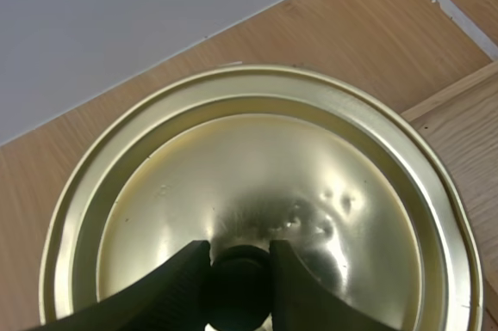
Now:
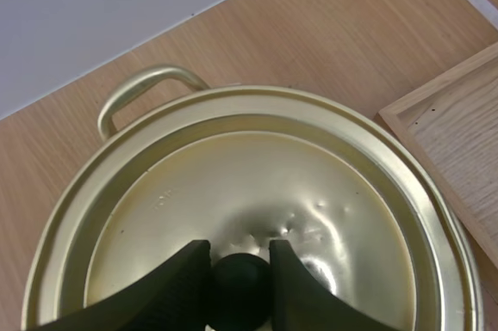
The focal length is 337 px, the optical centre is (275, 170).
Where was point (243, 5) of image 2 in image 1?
[252, 29]
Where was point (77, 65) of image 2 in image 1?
[99, 82]
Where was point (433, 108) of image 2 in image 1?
[426, 126]
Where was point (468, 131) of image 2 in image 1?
[458, 147]
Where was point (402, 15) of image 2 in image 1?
[399, 39]
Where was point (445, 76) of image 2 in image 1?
[436, 97]
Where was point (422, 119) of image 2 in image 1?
hidden
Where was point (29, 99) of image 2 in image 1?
[56, 112]
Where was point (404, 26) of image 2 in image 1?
[400, 50]
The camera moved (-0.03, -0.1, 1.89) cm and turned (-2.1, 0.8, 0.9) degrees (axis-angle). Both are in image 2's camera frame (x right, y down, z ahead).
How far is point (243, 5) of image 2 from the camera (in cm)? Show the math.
In image 1: (252, 29)
Lens distortion: small
Corrected for the turn = (252, 29) rotated by (2.1, -0.8, -0.9) degrees = (245, 15)
Shift in y = 15 − 5 = 10 px
Pixels from centre = 15 − 170 = -155 px
Depth = (focal length × move down − pixels from centre × move ahead) ÷ shift = (337 × (-0.1) − (-155) × 1.89) ÷ 10 = (-33.7 − (-292.95)) ÷ 10 = 259.25 ÷ 10 = 25.9 cm
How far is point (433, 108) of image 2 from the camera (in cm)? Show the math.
In image 1: (426, 126)
Lens distortion: small
Corrected for the turn = (426, 126) rotated by (2.1, -0.8, -0.9) degrees = (420, 111)
Shift in x = 420 − 433 = -13 px
Pixels from centre = 420 − 275 = 145 px
Depth = (focal length × move right − pixels from centre × move ahead) ÷ shift = (337 × (-0.03) − 145 × 1.89) ÷ (-13) = (-10.11 − 274.05) ÷ (-13) = -284.16 ÷ (-13) = 21.9 cm
